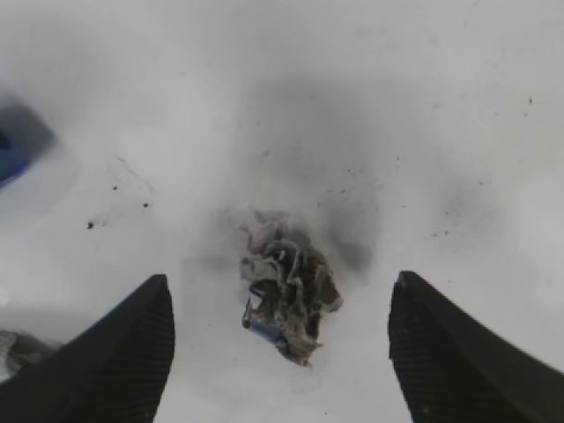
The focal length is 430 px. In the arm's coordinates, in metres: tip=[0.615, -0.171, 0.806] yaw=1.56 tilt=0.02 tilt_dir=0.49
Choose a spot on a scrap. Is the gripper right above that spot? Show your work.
Scrap: at (285, 296)
Going straight down, the gripper lands at: (279, 285)
Error right in the image: about 0.002 m
Error up in the image: about -0.002 m
Image right, in the arm's axes = (cos(yaw), sin(yaw)) = (cos(1.56), sin(1.56)) = (0.011, 1.000)
Image up, in the arm's axes = (-sin(yaw), cos(yaw)) = (-1.000, 0.011)
Move = error right * image right + error up * image up = 0.002 * (0.011, 1.000) + (-0.002) * (-1.000, 0.011) = (0.002, 0.002) m
New position = tip + move = (0.615, -0.171) + (0.002, 0.002) = (0.617, -0.169) m
Length of the move = sqrt(0.002^2 + 0.002^2) = 0.003 m
Lined up (within 0.02 m)? 0.003 < 0.02, so yes
